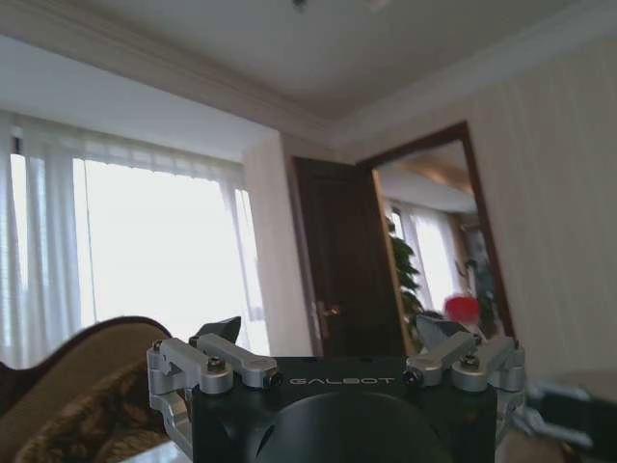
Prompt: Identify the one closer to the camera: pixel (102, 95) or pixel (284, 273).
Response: Pixel (102, 95).

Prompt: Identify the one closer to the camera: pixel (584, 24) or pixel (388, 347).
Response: Pixel (584, 24).

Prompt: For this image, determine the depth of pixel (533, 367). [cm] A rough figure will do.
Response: 231 cm.

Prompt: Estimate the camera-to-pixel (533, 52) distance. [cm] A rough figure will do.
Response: 233 cm.

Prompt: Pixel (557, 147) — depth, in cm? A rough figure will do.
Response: 226 cm.

